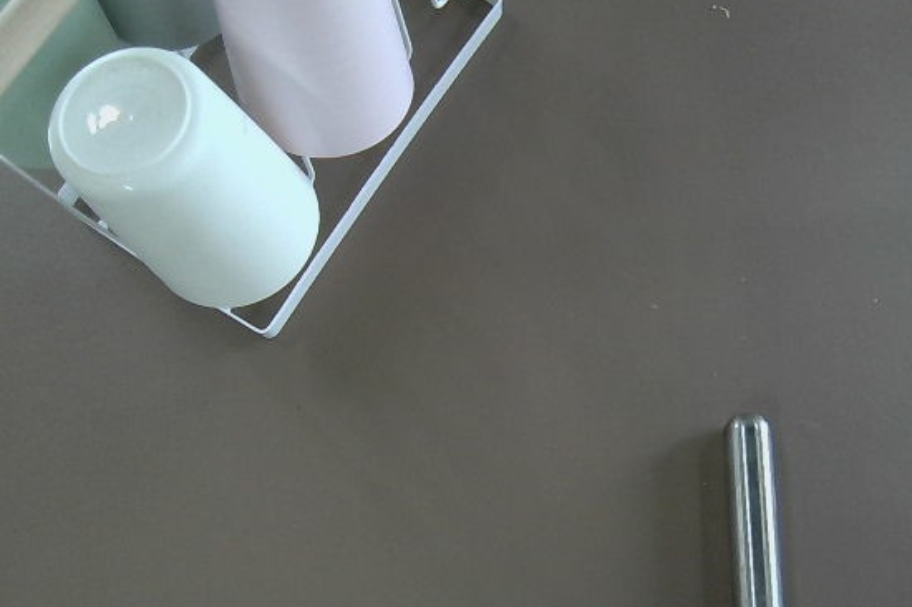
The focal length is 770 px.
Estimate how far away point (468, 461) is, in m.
0.404
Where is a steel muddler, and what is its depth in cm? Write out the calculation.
Pixel: (761, 591)
Edge pixels: (737, 596), (784, 594)
Span in the image = sqrt((784 - 737)**2 + (596 - 594)**2) = 47 px
Actual span ~ 2.3 cm
Distance = focal length * actual span / span in the image = 770 * 2.3 / 47 = 37.7 cm
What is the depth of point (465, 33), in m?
0.435
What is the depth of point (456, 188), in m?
0.424
